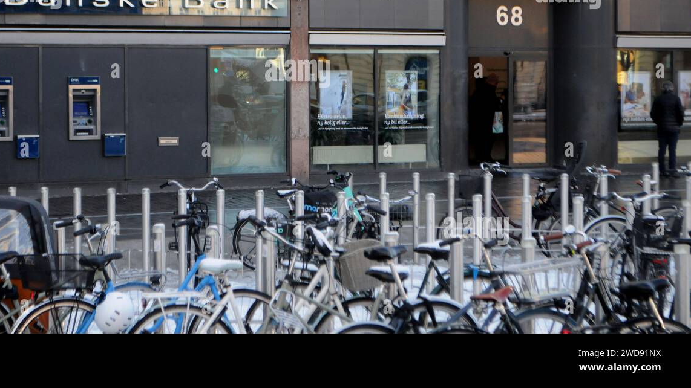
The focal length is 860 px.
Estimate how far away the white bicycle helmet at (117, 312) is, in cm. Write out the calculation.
Opposite edges: (95, 311), (140, 311)
Real size ~ 28.6 cm
Size in the image = 140 - 95 = 45 px
Depth = focal length * real size / size in the image = 860 * 28.6 / 45 = 546.6 cm
